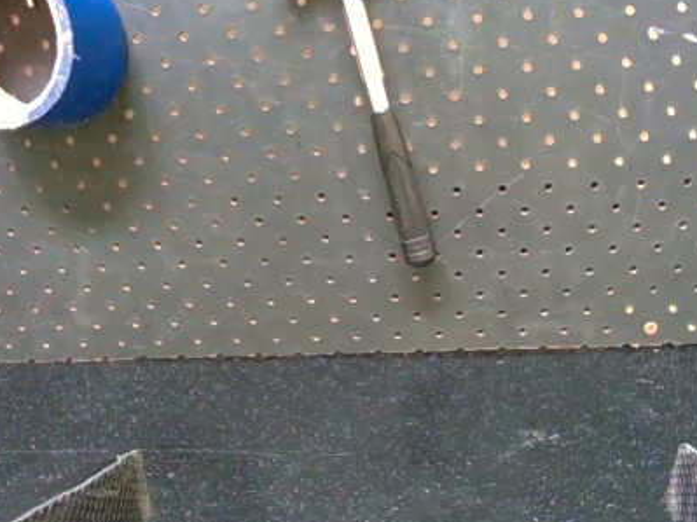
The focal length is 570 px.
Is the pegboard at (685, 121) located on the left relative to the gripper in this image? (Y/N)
N.
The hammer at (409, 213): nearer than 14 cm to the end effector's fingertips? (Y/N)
N.
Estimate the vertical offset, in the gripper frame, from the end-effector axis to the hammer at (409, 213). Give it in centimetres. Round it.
Down by 4 cm.
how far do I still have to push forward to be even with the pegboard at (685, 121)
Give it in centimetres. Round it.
24 cm.
